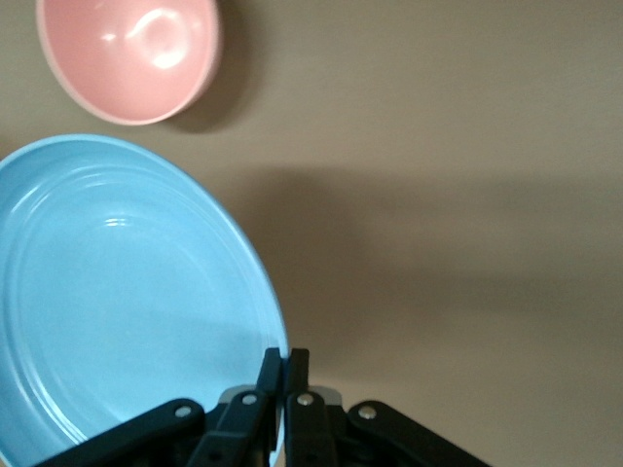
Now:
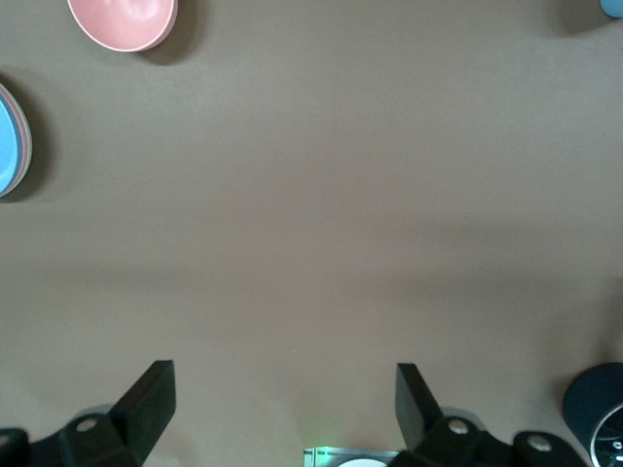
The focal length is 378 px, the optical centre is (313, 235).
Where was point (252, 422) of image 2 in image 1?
out of view
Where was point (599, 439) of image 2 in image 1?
out of view
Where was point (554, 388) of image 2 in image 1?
out of view
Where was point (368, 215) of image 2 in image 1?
[515, 364]
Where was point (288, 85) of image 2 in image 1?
[399, 167]
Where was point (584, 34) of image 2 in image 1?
out of view
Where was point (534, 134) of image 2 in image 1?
out of view
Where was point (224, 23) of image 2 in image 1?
[296, 70]
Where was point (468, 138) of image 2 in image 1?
out of view
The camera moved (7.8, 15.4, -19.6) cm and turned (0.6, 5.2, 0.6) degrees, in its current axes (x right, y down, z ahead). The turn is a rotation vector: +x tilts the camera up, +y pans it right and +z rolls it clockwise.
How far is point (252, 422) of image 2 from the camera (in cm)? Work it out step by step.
Same point in image 1: out of view, so can't triangulate
Estimated depth ≈ 67.4 cm
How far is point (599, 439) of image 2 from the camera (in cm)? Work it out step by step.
Same point in image 1: out of view, so can't triangulate
Estimated depth ≈ 57.0 cm
